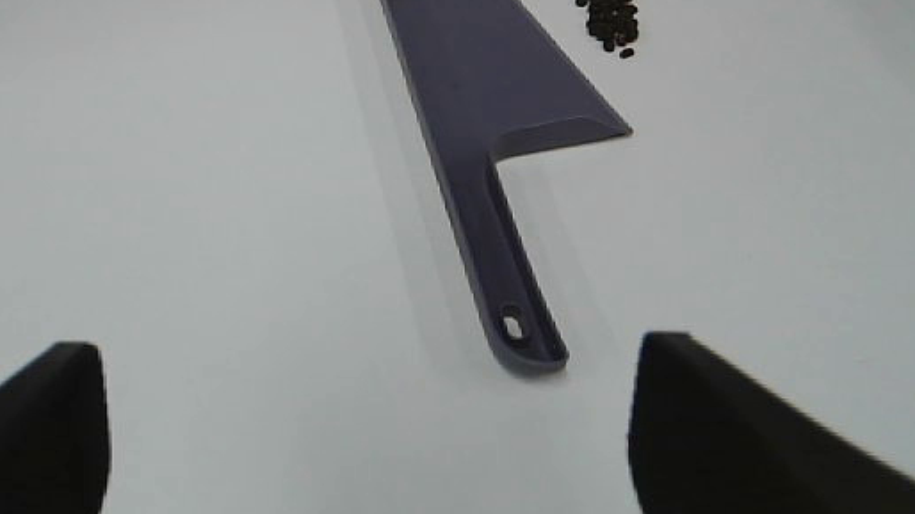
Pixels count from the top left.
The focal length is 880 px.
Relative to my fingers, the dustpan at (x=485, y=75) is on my right.
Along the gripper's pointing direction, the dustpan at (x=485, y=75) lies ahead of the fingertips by 40.9cm.
